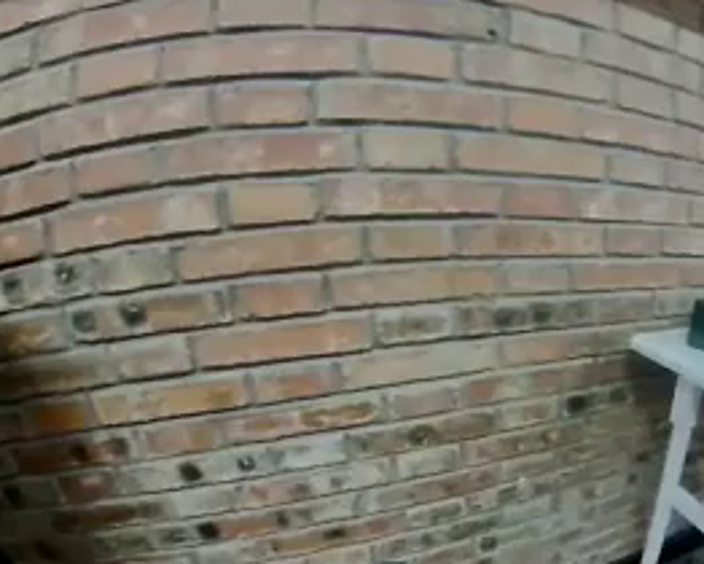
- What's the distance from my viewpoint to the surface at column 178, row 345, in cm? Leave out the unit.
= 58.7
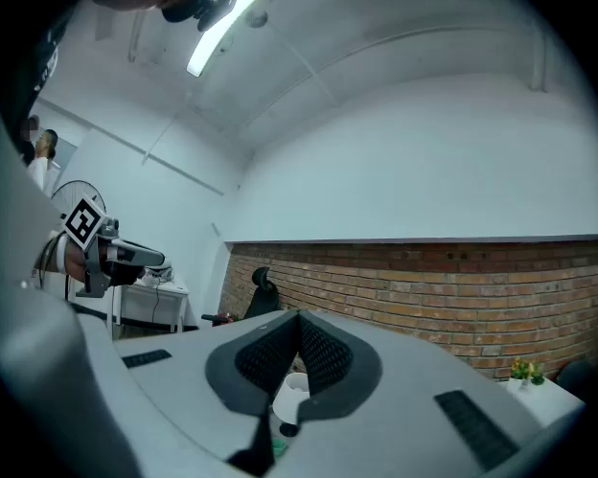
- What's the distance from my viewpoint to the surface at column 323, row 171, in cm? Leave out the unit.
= 114.5
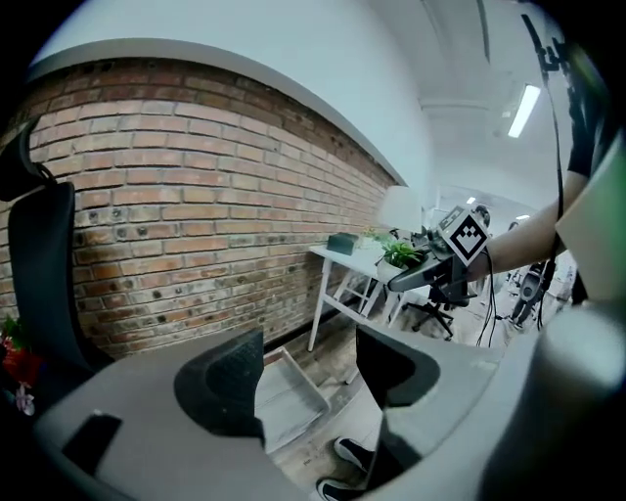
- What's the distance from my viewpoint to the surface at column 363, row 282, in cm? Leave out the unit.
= 166.3
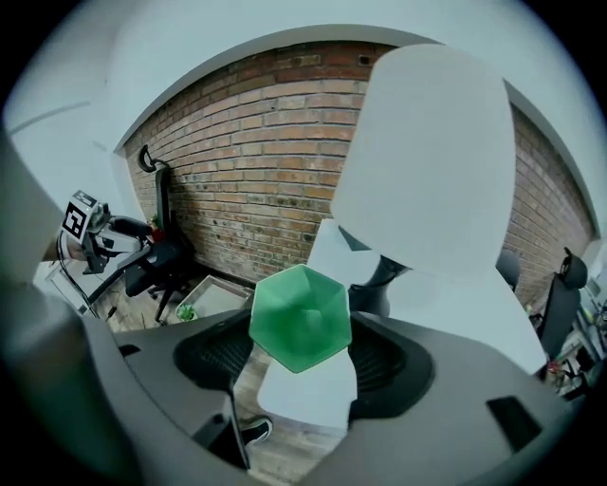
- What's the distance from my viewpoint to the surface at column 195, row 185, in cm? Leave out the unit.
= 76.1
